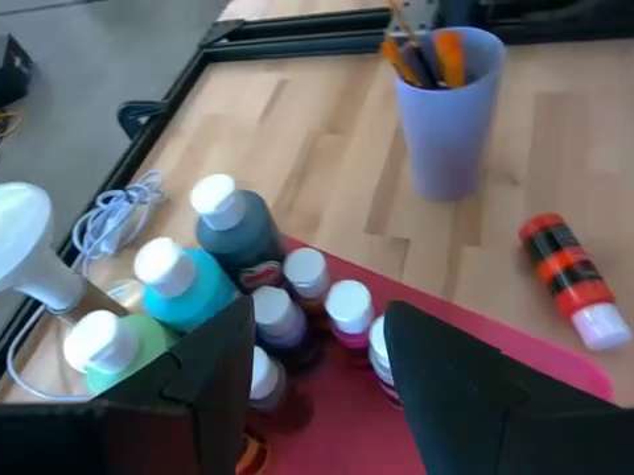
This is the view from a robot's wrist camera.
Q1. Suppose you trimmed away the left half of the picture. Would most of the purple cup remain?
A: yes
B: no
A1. A

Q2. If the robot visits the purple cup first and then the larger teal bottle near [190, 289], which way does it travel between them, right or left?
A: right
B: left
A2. B

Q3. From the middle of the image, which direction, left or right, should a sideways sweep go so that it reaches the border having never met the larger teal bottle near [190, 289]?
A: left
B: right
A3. B

